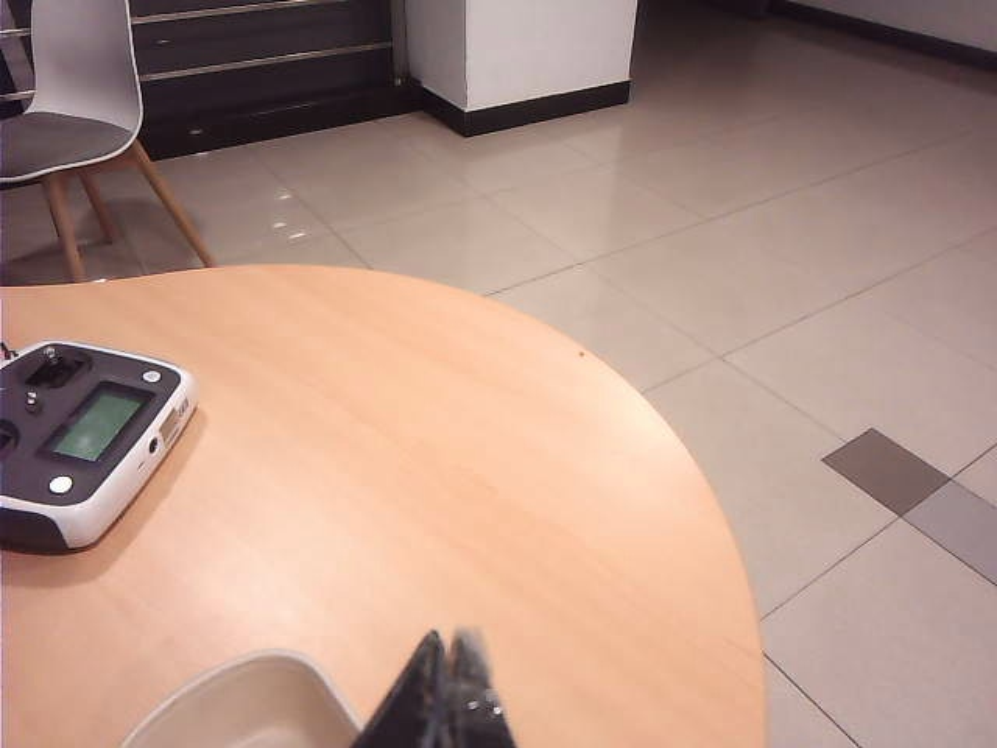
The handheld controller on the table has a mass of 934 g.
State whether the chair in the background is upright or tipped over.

The chair is upright.

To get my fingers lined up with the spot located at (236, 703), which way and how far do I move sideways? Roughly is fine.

left: 15 cm

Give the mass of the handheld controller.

The handheld controller has a mass of 934 g.

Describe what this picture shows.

A dark gripper tip and part of a beige container are at the near edge of a rounded wooden table with a black and white handheld controller on it, with a chair, a white pillar and a tiled floor beyond.

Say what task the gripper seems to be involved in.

The gripper seems to be working at a tabletop near a beige container, though it isn't clear that it has picked anything up.

